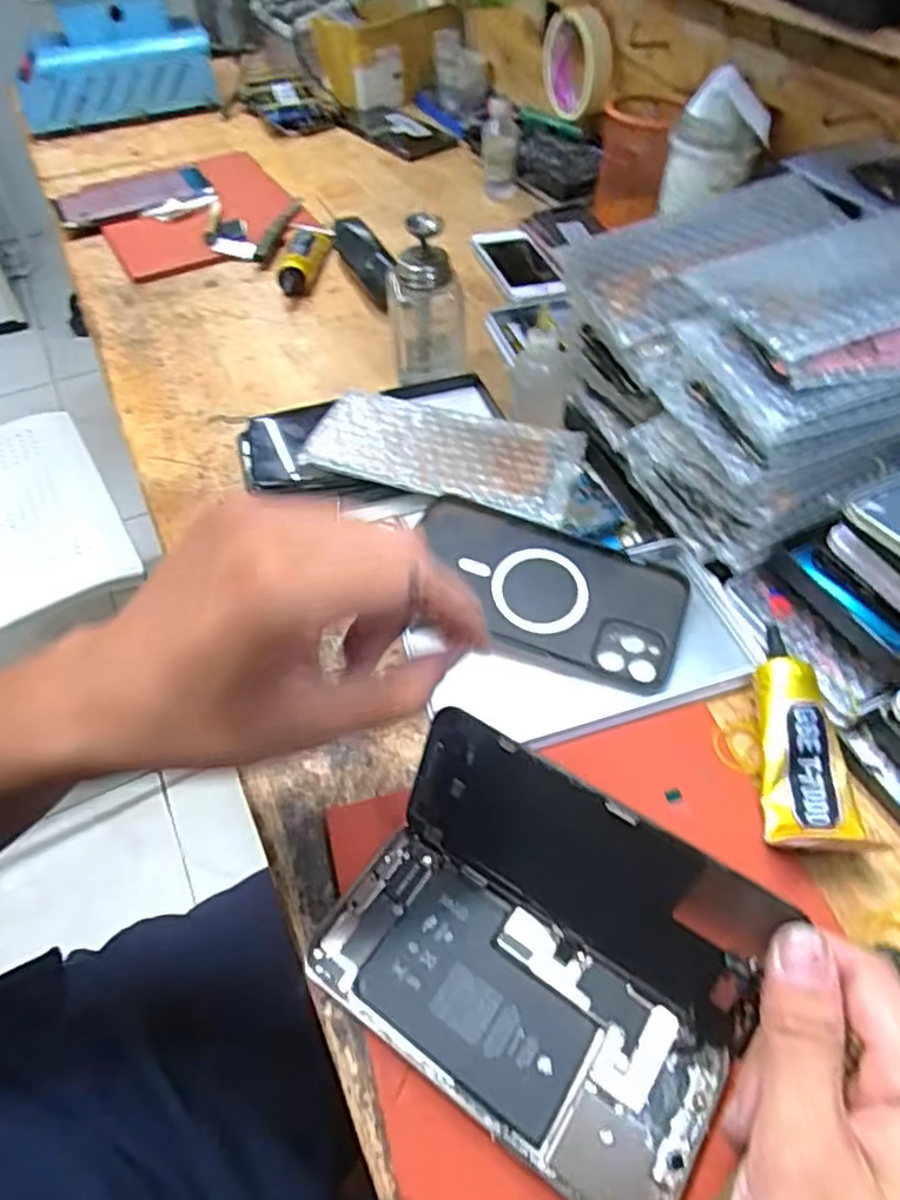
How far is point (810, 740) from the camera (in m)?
0.333
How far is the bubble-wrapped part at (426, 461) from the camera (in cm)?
48.3
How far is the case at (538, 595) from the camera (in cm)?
41.5
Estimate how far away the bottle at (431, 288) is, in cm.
52.8
